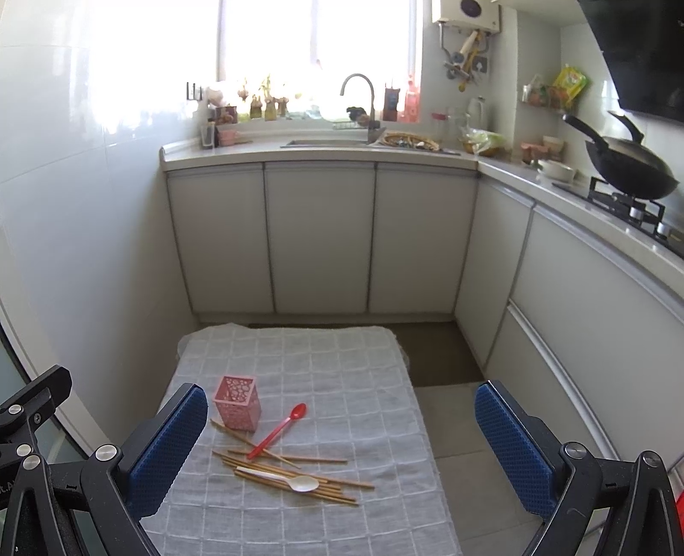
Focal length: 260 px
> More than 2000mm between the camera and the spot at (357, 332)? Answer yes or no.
No
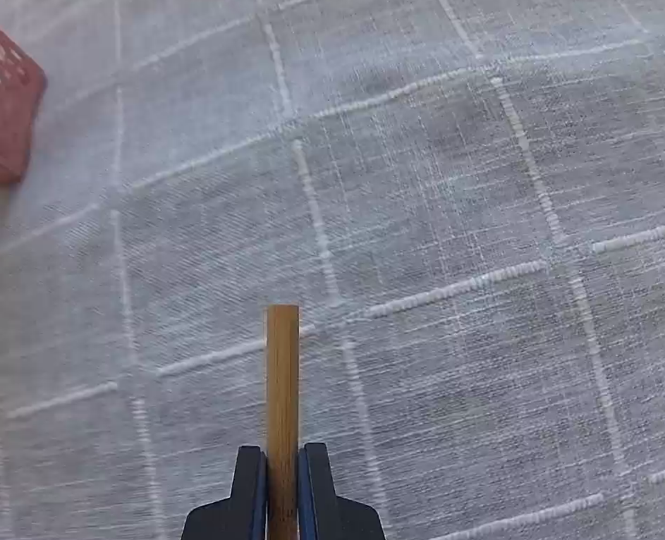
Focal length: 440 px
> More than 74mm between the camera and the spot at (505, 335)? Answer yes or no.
Yes
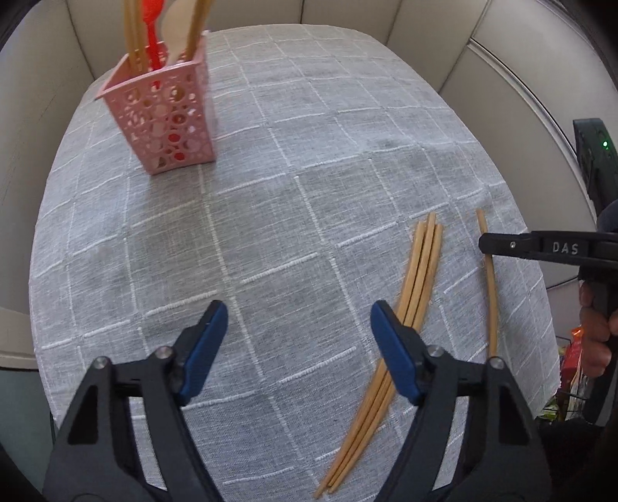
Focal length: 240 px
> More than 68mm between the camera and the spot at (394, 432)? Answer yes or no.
Yes
